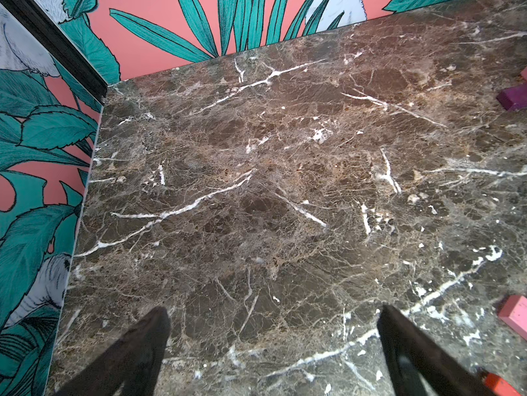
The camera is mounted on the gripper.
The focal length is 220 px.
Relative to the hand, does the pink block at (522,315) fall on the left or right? right
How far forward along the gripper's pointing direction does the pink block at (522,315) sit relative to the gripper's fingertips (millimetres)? 85
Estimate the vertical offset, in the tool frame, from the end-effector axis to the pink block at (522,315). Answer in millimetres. 118 down
